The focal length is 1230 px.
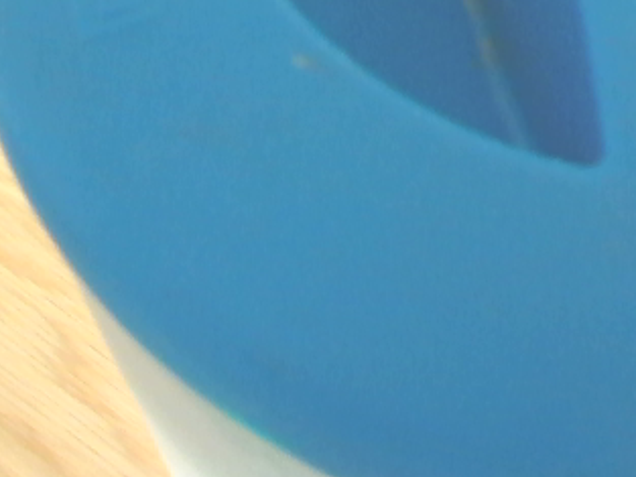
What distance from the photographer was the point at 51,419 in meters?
0.370

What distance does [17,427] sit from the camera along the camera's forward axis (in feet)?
1.215

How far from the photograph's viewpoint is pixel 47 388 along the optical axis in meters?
0.372

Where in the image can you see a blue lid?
[472,199]

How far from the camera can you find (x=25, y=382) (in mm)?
373
